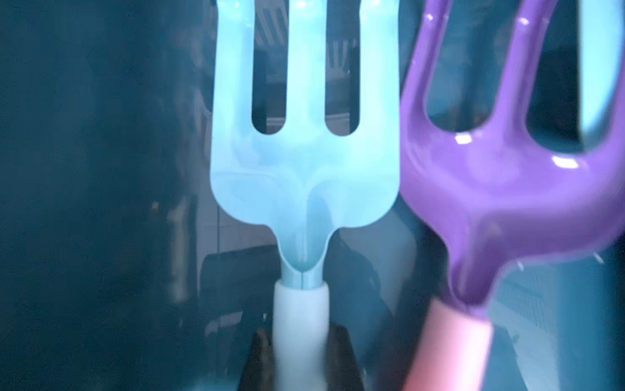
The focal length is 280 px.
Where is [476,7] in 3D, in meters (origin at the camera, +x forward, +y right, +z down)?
(0.103, 0.059, -0.064)

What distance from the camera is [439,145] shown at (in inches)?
3.88

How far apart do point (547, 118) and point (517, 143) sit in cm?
1.8

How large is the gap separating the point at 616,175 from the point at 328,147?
0.278 ft

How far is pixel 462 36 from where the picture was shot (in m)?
0.103

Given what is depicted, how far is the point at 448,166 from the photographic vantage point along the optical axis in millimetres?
97

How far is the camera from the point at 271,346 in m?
0.086

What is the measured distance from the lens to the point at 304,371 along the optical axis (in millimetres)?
82

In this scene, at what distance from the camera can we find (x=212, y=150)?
9.8cm

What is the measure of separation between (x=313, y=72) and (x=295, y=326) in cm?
7.9

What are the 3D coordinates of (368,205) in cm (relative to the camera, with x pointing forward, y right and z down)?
(9.7, 1.8, 0.3)

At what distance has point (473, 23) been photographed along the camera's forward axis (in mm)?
103

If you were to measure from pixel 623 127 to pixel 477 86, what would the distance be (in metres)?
0.040

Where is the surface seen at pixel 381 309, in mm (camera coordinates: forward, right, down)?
(105, 24, 38)

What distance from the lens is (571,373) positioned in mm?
104

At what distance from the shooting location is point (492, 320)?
103 mm

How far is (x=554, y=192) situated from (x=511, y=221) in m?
0.015
